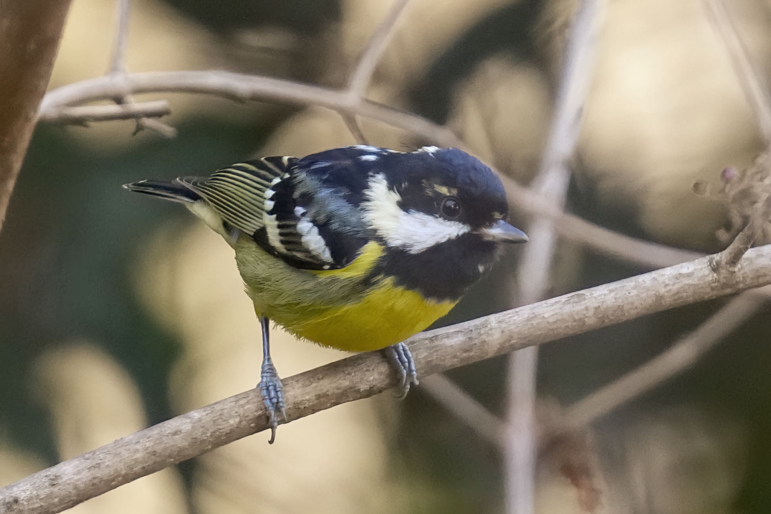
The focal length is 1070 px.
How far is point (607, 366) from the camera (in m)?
0.358
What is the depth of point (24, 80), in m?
0.222
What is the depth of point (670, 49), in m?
0.364
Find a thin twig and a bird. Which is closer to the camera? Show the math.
Thin twig: pixel (363, 108), depth ≈ 31.1 cm
Bird: pixel (351, 244), depth ≈ 25.0 cm
Comparison: 25.0 < 31.1
Closer: bird
